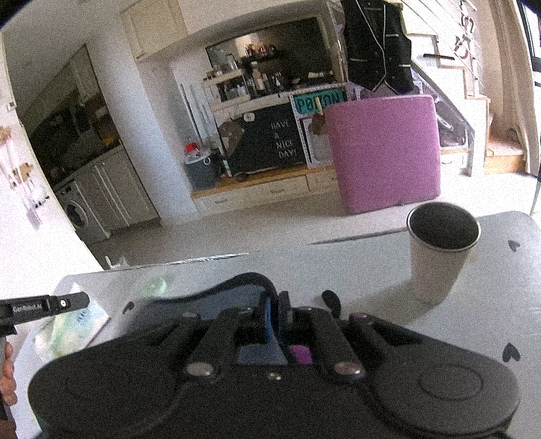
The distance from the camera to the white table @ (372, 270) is 1.1 ft.
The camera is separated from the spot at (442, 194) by 5.2 ft.
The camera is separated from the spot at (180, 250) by 6.3 ft.
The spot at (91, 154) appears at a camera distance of 7.3 ft.
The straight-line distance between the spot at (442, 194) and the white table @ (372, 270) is 5.6 ft.
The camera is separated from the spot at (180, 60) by 5.8 ft.
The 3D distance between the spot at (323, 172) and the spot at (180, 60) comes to 5.5 ft.
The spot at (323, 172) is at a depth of 6.1 ft.
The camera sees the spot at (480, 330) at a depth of 0.7 ft.
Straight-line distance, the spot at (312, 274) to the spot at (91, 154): 10.0 ft.
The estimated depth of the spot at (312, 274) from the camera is 1.2 ft.
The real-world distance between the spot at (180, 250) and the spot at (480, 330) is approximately 6.5 ft.
